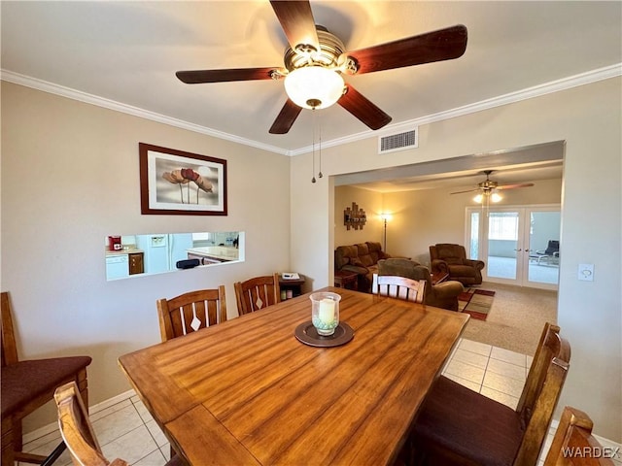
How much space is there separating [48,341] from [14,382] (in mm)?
424

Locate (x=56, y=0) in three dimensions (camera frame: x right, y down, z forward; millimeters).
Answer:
(-1127, -1032, 1112)

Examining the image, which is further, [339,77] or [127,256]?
[127,256]

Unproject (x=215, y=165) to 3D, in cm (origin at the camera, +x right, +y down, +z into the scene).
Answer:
(-103, -73, 269)

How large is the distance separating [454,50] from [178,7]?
1231 millimetres

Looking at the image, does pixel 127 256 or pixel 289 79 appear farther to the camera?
pixel 127 256

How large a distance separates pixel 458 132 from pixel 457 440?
2.20m

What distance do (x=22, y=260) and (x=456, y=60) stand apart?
3.10 m

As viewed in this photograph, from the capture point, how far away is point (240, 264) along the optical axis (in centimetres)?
294

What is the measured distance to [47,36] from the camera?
4.34 feet

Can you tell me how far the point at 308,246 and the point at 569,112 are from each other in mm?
2629

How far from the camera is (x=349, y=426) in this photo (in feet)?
2.53

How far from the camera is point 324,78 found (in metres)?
1.14

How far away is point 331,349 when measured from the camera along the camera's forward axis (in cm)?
124

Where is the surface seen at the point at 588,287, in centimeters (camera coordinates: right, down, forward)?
(191, 38, 173)

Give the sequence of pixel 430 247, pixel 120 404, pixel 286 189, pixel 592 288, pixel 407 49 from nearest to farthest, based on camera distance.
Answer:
pixel 407 49 → pixel 592 288 → pixel 120 404 → pixel 286 189 → pixel 430 247

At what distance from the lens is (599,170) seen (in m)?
1.68

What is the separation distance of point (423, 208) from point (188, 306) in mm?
6842

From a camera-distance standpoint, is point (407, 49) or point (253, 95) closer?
point (407, 49)

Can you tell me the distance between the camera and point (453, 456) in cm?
105

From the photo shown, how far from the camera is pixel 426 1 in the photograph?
1.13 m

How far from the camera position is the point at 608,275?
1.66 meters

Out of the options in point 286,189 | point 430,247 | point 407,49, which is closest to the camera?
point 407,49
